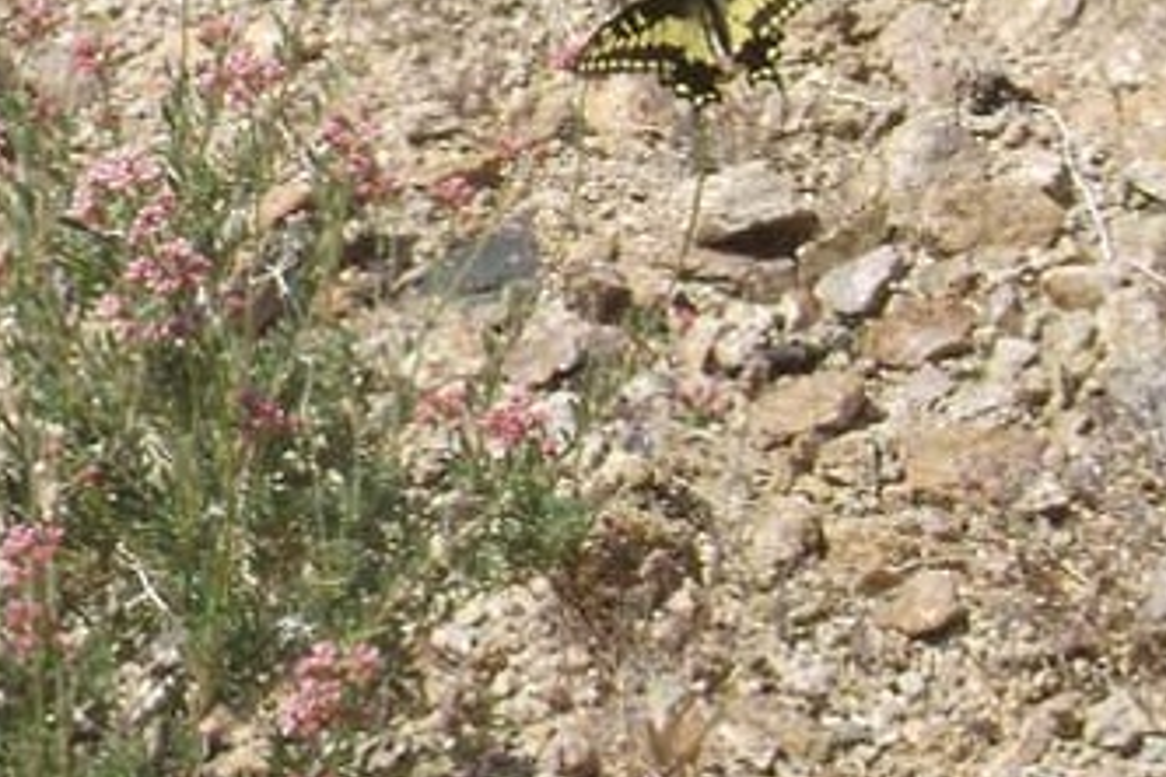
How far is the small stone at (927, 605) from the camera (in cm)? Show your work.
Edges: (876, 608), (968, 608)
Real size ≈ 11.8 cm
Size in the image = 968 - 876 = 92 px
Focal length ≈ 3420 px
Distance from the camera = focal length × real size / size in the image = 3420 × 11.8 / 92 = 438.7 cm
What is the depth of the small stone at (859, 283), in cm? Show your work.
Edges: (816, 299), (904, 258)
Real size ≈ 13.7 cm
Size in the image = √((904 - 816)² + (299 - 258)²) = 97 px
Distance from the camera = focal length × real size / size in the image = 3420 × 13.7 / 97 = 483.0 cm
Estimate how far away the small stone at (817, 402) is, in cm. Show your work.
Edges: (749, 424), (870, 399)
Real size ≈ 16.8 cm
Size in the image = √((870 - 749)² + (424 - 399)²) = 124 px
Distance from the camera = focal length × real size / size in the image = 3420 × 16.8 / 124 = 463.4 cm
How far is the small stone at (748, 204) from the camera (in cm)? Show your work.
Edges: (694, 221), (819, 221)
Real size ≈ 17.9 cm
Size in the image = 819 - 694 = 125 px
Distance from the camera = focal length × real size / size in the image = 3420 × 17.9 / 125 = 489.7 cm
